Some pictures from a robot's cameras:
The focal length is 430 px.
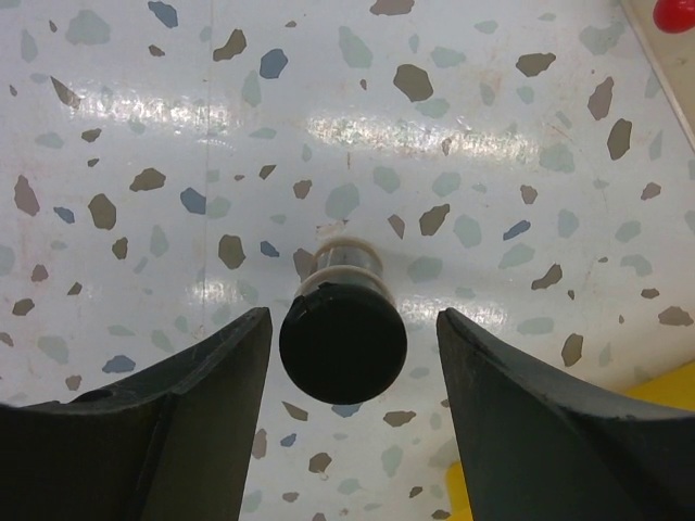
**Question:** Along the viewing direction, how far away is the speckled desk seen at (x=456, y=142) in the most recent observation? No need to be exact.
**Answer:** Looks like 222 millimeters.

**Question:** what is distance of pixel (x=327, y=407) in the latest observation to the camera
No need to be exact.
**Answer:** 254 millimeters from the camera.

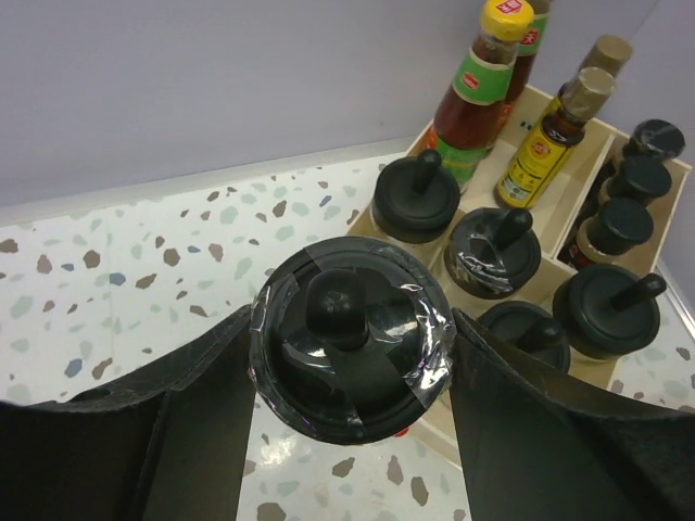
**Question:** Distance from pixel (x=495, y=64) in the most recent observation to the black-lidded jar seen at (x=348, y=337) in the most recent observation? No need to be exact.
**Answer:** I get 270 millimeters.

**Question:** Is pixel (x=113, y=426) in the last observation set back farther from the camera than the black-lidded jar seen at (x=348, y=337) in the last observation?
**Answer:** No

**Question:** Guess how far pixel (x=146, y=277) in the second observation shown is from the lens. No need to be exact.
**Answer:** It's about 384 millimeters away.

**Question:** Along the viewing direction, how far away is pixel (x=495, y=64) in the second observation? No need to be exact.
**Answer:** Its depth is about 297 millimeters.

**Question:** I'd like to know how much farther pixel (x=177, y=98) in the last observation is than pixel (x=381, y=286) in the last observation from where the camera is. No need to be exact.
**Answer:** Around 234 millimeters deeper.

